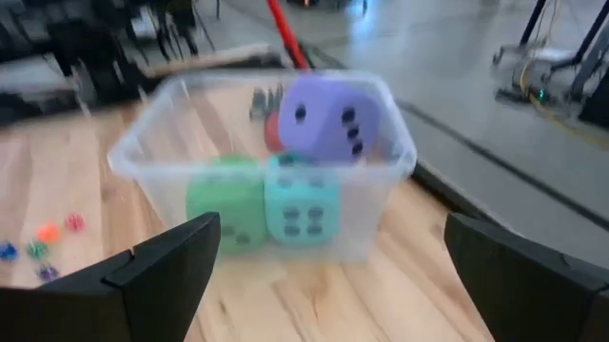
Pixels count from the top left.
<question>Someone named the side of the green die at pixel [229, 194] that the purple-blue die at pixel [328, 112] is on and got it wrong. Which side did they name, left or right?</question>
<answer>left</answer>
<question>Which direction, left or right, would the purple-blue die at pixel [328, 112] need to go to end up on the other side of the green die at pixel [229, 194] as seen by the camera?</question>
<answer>left</answer>
